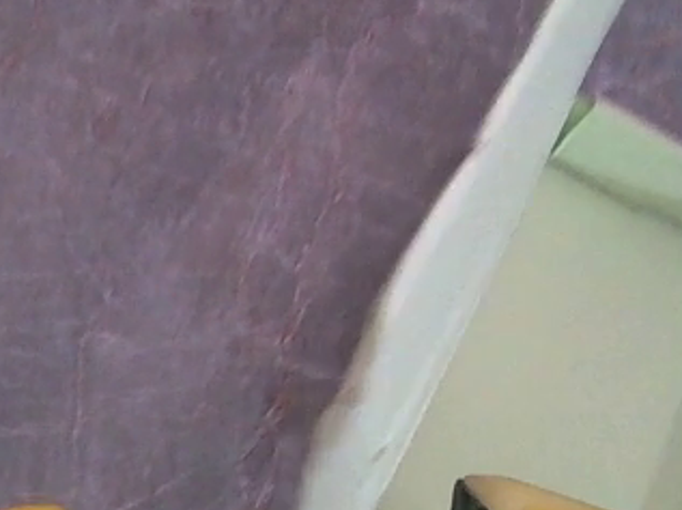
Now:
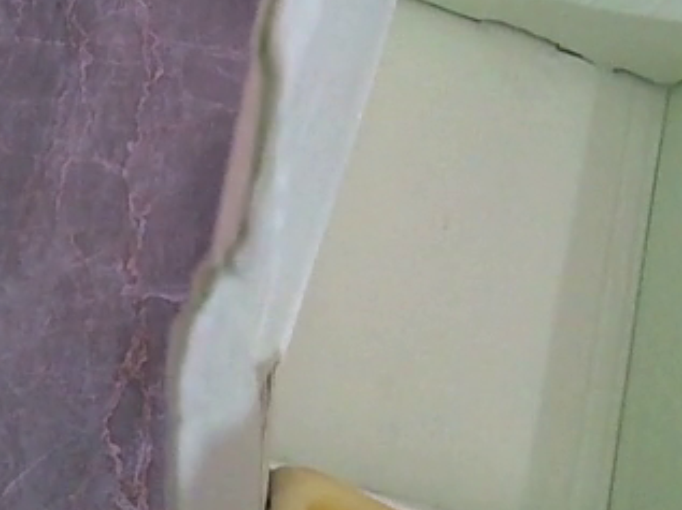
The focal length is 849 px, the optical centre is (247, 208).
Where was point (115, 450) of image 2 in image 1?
[244, 482]
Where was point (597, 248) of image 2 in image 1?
[678, 417]
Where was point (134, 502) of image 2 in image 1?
out of view
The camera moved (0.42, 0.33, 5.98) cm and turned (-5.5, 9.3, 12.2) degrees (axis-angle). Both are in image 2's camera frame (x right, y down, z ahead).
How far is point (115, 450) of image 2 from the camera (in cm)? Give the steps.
Match in image 1: (244, 482)
Lens distortion: small
Corrected for the turn = (244, 482) rotated by (5.5, -9.3, -12.2) degrees = (157, 406)
Parallax in y = 406 - 450 = -44 px
Pixels from centre = 406 - 208 = 198 px
Depth = (focal length * move down - pixels from centre * move ahead) / parallax = (849 * 0.33 - 198 * 5.98) / (-44) = (280.17 - 1184.04) / (-44) = -903.87 / (-44) = 20.5 cm
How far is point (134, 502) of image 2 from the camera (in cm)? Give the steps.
Match in image 1: out of view, so can't triangulate
Depth: about 20.4 cm
